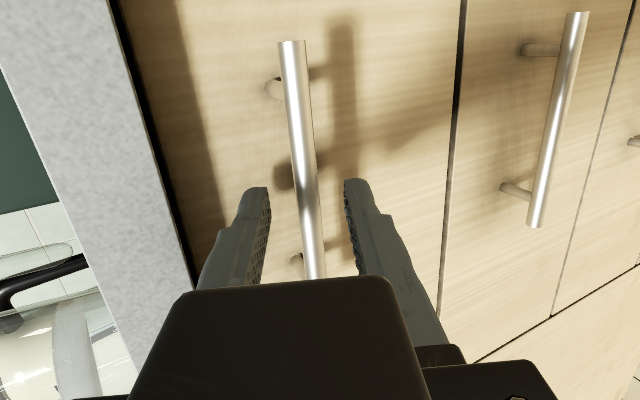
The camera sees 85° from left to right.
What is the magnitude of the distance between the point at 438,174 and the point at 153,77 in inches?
7.11

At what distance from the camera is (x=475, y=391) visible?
0.183ft

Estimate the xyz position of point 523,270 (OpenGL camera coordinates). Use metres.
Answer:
(0.197, -0.068, -0.342)

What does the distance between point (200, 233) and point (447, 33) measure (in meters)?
0.177

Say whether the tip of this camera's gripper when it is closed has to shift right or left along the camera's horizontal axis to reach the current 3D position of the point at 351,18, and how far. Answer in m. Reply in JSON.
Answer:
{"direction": "right", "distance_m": 0.022}

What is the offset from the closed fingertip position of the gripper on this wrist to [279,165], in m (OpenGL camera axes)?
(-0.015, 0.017, -0.016)

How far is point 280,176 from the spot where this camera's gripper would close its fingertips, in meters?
0.026

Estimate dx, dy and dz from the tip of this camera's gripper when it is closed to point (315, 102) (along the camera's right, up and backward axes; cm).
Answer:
(0.4, 4.9, -1.2)

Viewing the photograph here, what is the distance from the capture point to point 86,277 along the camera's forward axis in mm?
718

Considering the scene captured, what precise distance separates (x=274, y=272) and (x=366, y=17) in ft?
0.481

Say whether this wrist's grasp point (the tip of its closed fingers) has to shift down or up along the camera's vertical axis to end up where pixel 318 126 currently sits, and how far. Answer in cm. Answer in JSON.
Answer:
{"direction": "up", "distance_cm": 3.8}

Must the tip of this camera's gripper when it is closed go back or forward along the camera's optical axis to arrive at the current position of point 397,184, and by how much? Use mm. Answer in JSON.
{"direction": "forward", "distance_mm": 58}

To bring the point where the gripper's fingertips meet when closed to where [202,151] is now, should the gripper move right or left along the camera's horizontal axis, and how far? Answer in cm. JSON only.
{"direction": "left", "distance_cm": 4.8}

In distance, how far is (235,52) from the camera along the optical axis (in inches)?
6.11

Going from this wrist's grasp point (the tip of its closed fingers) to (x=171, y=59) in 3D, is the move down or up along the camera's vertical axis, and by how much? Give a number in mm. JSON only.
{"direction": "up", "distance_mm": 57}

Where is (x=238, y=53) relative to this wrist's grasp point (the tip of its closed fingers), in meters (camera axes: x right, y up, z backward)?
(-0.030, 0.064, 0.013)

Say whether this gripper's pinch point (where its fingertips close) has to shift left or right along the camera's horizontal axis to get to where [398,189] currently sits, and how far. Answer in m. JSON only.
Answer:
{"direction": "right", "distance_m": 0.057}

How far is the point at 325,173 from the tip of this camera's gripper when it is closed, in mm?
35

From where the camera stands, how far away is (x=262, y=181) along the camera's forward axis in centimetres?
18.3

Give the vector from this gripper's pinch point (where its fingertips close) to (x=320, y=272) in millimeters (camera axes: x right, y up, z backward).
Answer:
(6, -37, -8)
